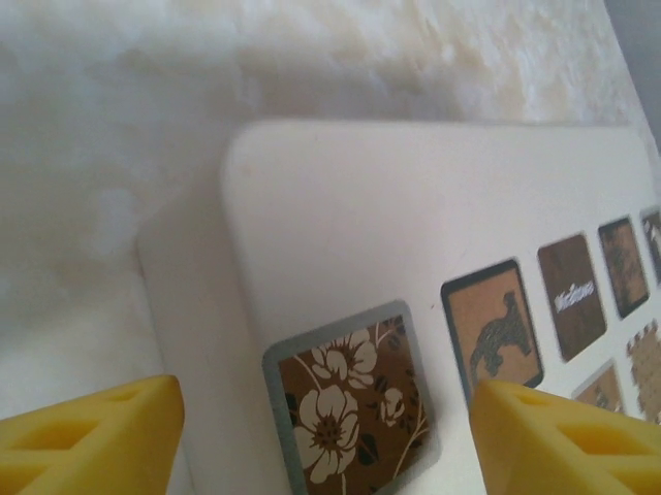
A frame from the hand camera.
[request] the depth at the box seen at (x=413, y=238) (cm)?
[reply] 10.0
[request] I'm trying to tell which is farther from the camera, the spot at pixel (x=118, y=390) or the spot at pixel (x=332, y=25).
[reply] spot at pixel (x=332, y=25)
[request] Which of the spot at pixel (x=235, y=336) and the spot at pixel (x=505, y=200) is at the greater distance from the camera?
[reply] spot at pixel (x=505, y=200)
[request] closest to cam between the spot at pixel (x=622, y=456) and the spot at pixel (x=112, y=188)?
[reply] spot at pixel (x=622, y=456)
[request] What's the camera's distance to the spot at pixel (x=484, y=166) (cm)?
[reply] 12.2
